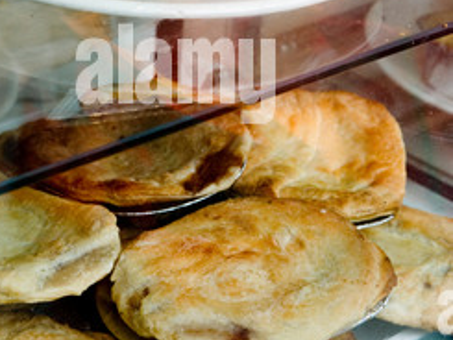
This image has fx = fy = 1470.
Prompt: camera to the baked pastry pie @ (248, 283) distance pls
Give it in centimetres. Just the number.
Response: 67.7

